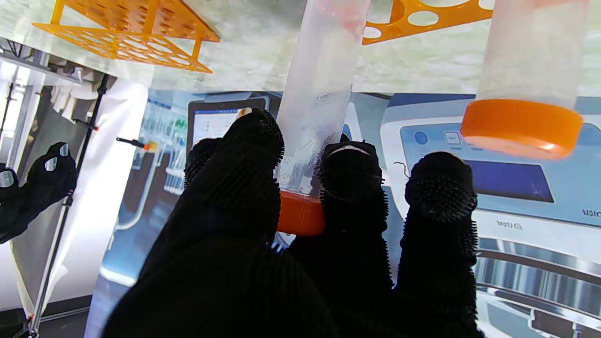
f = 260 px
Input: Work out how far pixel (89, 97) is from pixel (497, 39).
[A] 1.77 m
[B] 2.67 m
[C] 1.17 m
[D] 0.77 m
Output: [A]
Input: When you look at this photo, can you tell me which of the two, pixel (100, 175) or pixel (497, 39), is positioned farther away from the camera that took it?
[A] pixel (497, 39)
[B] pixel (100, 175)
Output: [B]
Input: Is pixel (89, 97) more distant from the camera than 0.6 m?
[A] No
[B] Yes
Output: [B]
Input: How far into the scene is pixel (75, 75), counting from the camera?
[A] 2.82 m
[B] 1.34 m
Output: [B]
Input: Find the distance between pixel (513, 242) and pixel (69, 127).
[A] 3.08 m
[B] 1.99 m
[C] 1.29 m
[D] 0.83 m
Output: [B]
